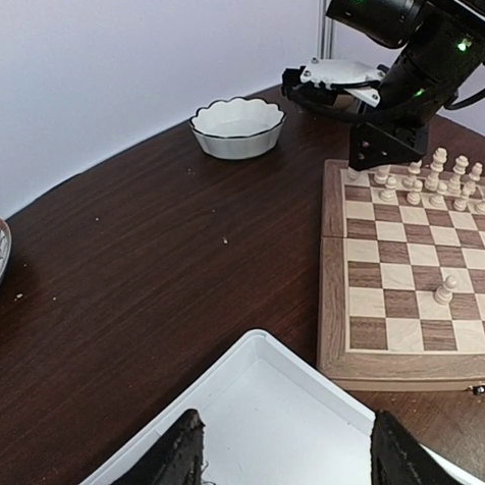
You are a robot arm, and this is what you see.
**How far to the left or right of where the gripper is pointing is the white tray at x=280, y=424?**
0.005 meters to the left.

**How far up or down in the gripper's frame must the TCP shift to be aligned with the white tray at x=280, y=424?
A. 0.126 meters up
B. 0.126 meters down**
B.

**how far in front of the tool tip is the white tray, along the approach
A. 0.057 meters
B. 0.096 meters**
B.

